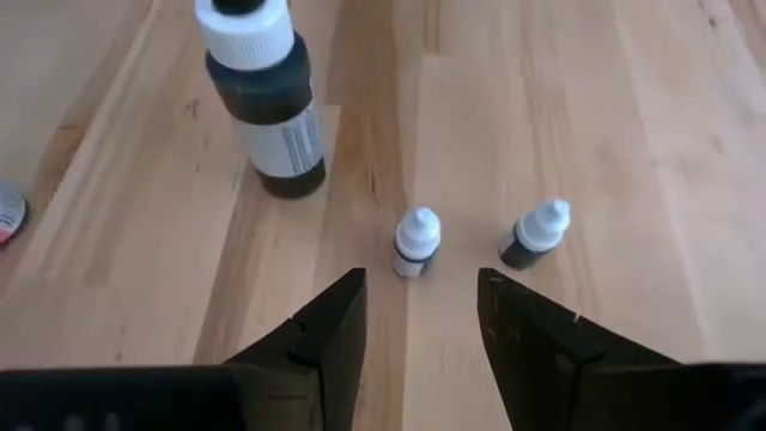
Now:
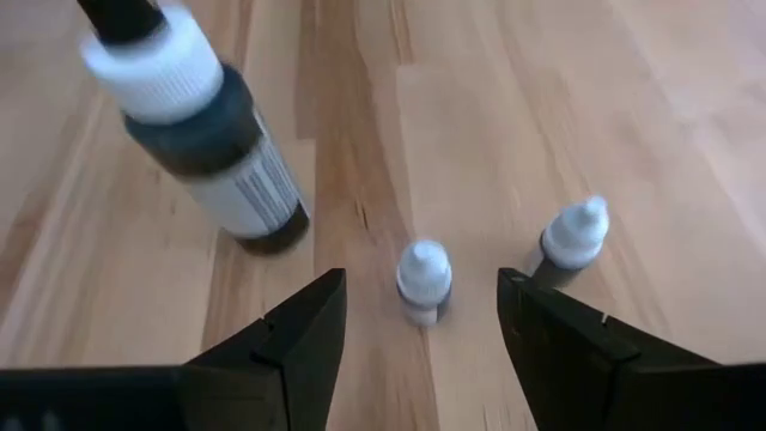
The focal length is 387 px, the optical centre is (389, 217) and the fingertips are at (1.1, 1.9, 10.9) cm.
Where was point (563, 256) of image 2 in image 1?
[530, 241]
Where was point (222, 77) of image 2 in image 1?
[292, 46]
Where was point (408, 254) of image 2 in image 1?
[409, 216]
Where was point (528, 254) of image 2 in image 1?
[503, 235]
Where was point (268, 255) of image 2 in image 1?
[286, 198]
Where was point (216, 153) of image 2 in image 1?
[273, 106]
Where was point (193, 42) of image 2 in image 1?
[280, 15]
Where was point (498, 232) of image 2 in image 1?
[483, 213]
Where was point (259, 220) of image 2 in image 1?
[290, 168]
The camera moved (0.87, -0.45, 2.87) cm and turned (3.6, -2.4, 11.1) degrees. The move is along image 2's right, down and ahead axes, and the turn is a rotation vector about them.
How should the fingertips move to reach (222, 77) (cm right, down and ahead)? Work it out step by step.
Match in image 1: (292, 46)
Lens distortion: small
Without the rotation = (292, 46) rotated by (-3.6, 2.4, -11.1) degrees = (283, 95)
Disparity in x = 283 - 222 = 61 px
Pixels from centre = 283 - 389 = -106 px
Depth = (focal length × move right - pixels from centre × move ahead) / disparity = (387 × 0.87 - (-106) × 2.87) / 61 = (336.69 - (-304.22)) / 61 = 640.91 / 61 = 10.5 cm
Right of the camera = (x - centre x) × depth / focal length = (222 - 389) × 10.5 / 387 = -4.5 cm
Down from the camera = (y - centre y) × depth / focal length = (77 - 217) × 10.5 / 387 = -3.8 cm
From the fingertips = (right, down, depth) - fingertips = (-4.5, -3.8, 10.5) - (1.1, 1.9, 10.9) = (-5.6, -5.7, -0.4) cm
Between the fingers? no
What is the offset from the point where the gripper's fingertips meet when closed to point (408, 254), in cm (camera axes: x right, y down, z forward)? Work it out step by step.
Match in image 1: (409, 216)
Lens distortion: small
Without the rotation = (409, 216) rotated by (-3.6, 2.4, -11.1) degrees = (427, 235)
Disparity in x = 427 - 408 = 19 px
Pixels from centre = 427 - 389 = 38 px
Depth = (focal length × move right - pixels from centre × move ahead) / disparity = (387 × 0.87 - 38 × 2.87) / 19 = (336.69 - 109.06) / 19 = 227.63 / 19 = 12.0 cm
Right of the camera = (x - centre x) × depth / focal length = (408 - 389) × 12.0 / 387 = 0.6 cm
Down from the camera = (y - centre y) × depth / focal length = (254 - 217) × 12.0 / 387 = 1.1 cm
From the fingertips = (right, down, depth) - fingertips = (0.6, 1.1, 12.0) - (1.1, 1.9, 10.9) = (-0.5, -0.8, 1.1) cm
Between the fingers? maybe
